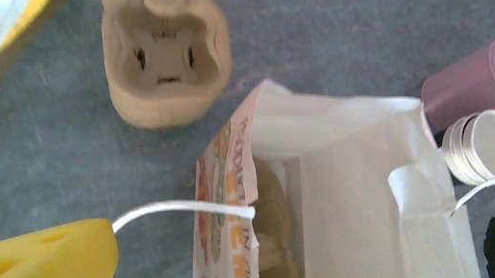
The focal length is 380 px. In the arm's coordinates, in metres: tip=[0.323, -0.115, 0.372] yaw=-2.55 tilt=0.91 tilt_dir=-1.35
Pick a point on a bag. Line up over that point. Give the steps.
Bag: at (356, 182)
Going straight down, the gripper lands at: (160, 245)
Offset right in the image ≈ 0.141 m
Offset up in the image ≈ 0.049 m
Image right, in the arm's axes = (cos(yaw), sin(yaw)) = (cos(-2.55), sin(-2.55)) = (-0.830, -0.558)
Image up, in the arm's axes = (-sin(yaw), cos(yaw)) = (0.558, -0.830)
Move = offset right * image right + offset up * image up = 0.141 * (-0.830, -0.558) + 0.049 * (0.558, -0.830) = (-0.090, -0.119) m
Target = tip + move = (0.323, -0.115) + (-0.090, -0.119) = (0.233, -0.234) m
Length of the move = sqrt((-0.090)^2 + (-0.119)^2) = 0.149 m
Already lined up (within 0.02 m)? 0.149 >= 0.02, so no
